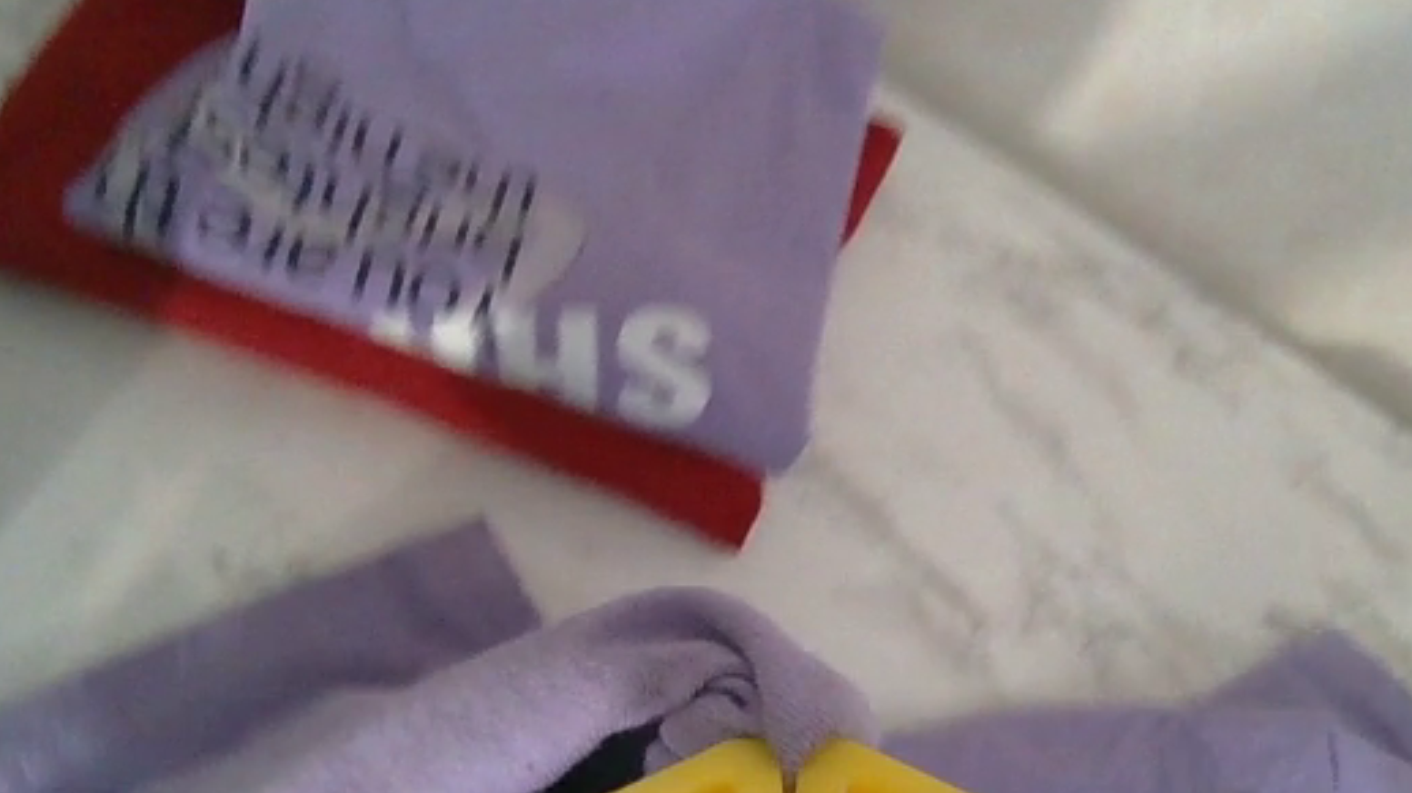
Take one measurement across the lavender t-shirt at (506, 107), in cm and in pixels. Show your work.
Physical size ≈ 18.6 cm
Endpoints: (245, 12), (842, 229)
Size in the image = √((842 - 245)² + (229 - 12)²) = 635 px
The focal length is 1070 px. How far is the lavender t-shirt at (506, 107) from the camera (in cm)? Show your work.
Distance = focal length × physical size / size in the image = 1070 × 18.6 / 635 = 31.3 cm
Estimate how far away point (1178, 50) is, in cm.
46.3
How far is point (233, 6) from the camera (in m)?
0.31
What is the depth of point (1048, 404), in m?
0.48
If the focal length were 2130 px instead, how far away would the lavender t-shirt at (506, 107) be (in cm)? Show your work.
Distance = focal length × physical size / size in the image = 2130 × 18.6 / 635 = 62.4 cm
